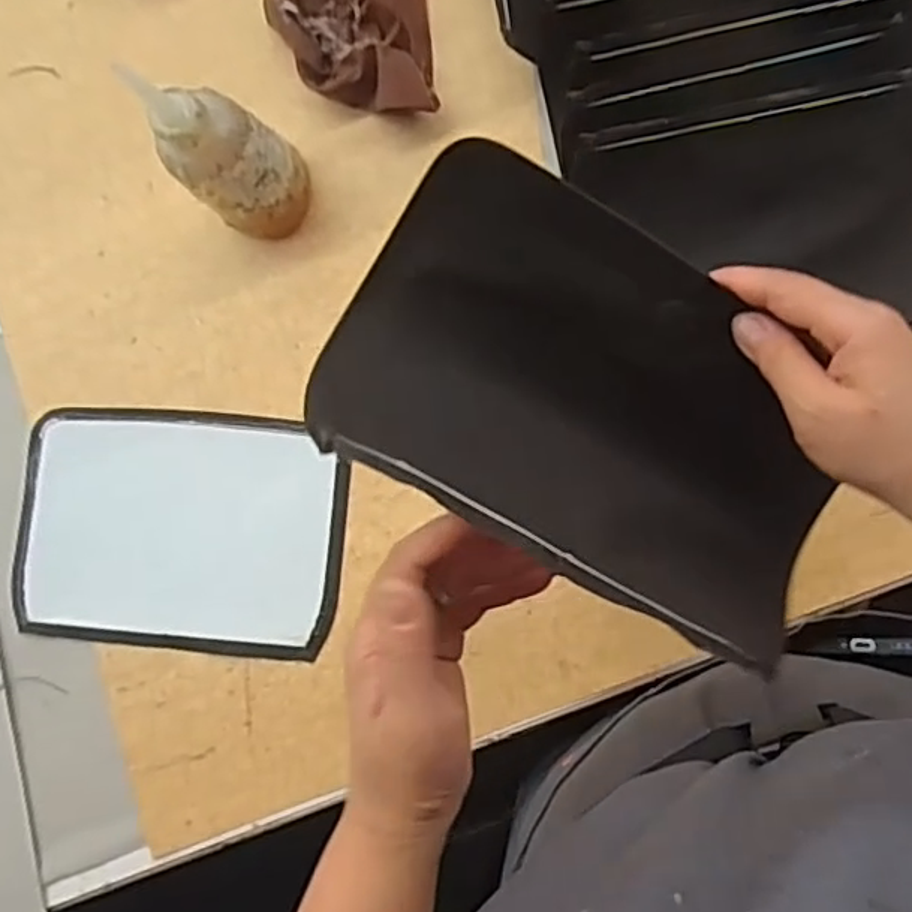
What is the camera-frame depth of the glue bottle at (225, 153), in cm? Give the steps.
Opposite edges: (119, 67), (302, 224)
Physical size across the line of sight ≈ 14.6 cm
Size in pixels = √((302 - 119)² + (224 - 67)²) = 241 px
Focal length ≈ 840 px
Distance from the camera = focal length × physical size / size in pixels = 840 × 14.6 / 241 = 50.9 cm
